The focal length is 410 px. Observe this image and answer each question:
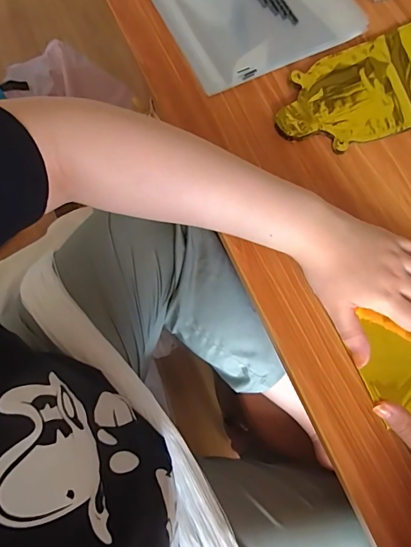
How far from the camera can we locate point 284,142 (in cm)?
42.0

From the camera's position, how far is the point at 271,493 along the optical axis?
541mm

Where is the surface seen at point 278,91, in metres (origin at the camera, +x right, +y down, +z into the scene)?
(0.082, -0.200, 0.441)

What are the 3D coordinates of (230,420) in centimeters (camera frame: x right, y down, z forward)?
(6.8, 37.7, 103.7)

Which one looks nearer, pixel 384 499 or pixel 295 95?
pixel 384 499

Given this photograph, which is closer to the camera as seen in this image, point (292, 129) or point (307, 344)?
point (307, 344)

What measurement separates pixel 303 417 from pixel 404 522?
28.2cm

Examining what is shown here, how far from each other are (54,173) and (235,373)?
0.400 m

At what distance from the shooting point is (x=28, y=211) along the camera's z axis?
321 millimetres

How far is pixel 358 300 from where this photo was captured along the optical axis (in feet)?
1.116

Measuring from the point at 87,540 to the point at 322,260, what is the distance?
0.846 ft

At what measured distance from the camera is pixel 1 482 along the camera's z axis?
0.245 meters

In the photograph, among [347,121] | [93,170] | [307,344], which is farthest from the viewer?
[347,121]

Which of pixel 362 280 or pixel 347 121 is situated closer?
pixel 362 280

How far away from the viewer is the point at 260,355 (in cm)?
57.9

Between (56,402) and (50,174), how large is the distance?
0.171m

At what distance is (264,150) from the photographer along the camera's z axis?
0.420 metres

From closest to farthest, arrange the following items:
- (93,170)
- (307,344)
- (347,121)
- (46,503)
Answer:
(46,503) → (93,170) → (307,344) → (347,121)

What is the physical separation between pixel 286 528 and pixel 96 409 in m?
0.293

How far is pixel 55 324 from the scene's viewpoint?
1.846ft

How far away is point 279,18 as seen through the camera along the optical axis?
0.460m

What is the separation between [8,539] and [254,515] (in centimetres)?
37.4

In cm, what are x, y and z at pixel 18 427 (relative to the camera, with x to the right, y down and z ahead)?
(-11.7, 9.8, 26.7)
